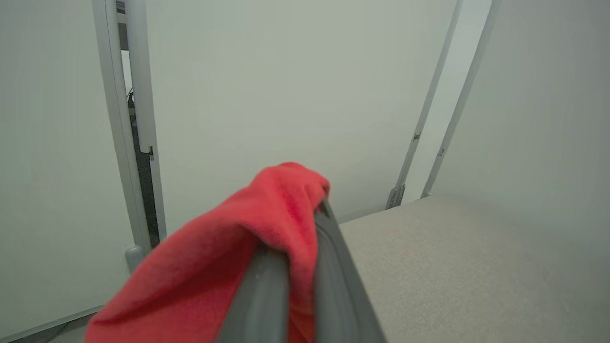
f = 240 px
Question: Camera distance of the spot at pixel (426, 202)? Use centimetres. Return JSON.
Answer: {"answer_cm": 77.3}

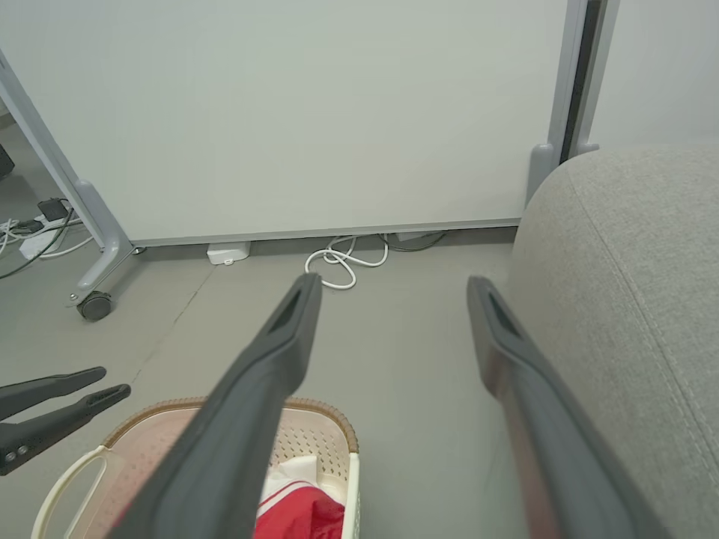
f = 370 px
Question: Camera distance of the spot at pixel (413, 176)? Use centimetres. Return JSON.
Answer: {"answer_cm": 71.5}

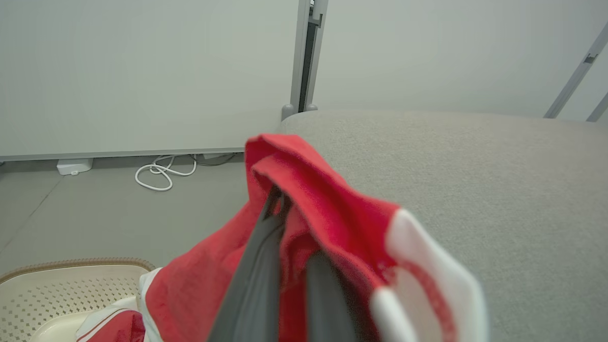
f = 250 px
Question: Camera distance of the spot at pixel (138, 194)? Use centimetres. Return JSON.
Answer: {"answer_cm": 74.0}

